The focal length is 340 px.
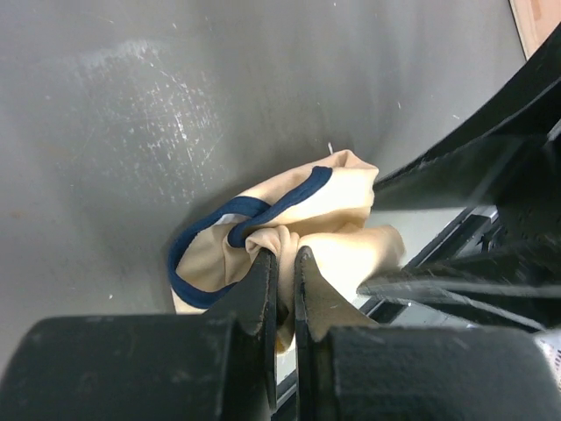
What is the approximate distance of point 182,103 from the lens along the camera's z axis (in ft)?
0.397

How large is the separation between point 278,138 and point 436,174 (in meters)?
0.077

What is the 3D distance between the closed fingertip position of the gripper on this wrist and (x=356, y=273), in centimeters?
3.3

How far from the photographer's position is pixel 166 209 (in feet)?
0.417

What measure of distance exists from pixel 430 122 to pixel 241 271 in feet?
0.564

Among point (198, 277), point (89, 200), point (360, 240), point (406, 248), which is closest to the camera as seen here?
point (89, 200)

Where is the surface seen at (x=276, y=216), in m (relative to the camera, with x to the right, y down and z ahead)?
(-0.003, 0.002, 0.141)

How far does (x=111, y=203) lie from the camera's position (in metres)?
0.114

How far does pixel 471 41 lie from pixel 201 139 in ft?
0.722

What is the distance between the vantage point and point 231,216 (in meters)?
0.138

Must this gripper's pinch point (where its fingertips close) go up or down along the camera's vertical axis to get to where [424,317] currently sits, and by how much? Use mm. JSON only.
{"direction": "down", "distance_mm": 74}

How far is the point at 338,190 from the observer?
0.494 ft

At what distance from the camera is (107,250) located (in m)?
0.117

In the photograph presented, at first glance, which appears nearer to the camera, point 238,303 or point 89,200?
point 238,303

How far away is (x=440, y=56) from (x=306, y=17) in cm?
12.0

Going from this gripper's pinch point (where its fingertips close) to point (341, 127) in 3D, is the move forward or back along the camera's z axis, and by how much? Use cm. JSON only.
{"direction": "forward", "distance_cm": 2.8}

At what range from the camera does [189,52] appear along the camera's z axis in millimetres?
118

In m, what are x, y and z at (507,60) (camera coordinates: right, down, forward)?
(0.190, -0.129, 0.288)

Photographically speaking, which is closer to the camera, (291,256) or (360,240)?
(291,256)

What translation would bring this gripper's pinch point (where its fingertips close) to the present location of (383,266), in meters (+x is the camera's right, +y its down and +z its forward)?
(0.046, 0.007, 0.013)

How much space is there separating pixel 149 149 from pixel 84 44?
0.035 metres

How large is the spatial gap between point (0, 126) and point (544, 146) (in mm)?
196

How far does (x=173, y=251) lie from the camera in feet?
0.429

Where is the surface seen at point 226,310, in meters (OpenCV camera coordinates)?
(-0.014, 0.024, 0.081)

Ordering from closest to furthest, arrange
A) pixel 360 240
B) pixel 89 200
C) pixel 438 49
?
pixel 89 200 → pixel 360 240 → pixel 438 49

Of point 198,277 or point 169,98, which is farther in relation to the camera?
point 198,277

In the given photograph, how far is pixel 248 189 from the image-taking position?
0.142m
